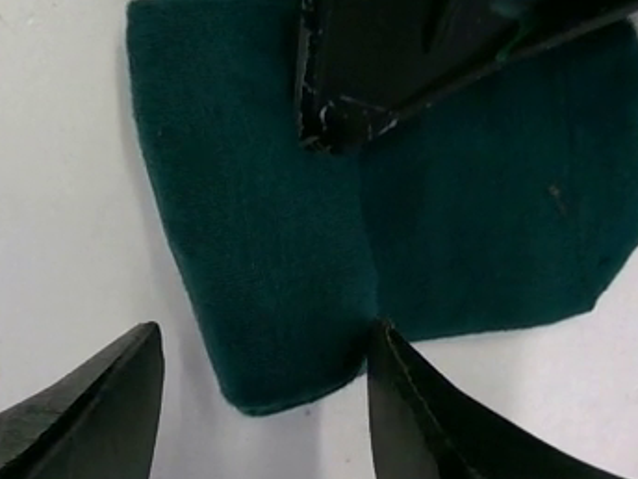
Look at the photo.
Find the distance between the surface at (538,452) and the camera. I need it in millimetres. 85 mm
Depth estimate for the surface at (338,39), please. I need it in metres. 0.130 m
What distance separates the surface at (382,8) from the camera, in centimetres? 12.3 cm
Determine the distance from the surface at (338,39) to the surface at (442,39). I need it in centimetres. 1.8 cm
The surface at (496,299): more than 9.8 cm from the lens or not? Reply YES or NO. YES
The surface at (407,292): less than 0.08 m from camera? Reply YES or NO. NO
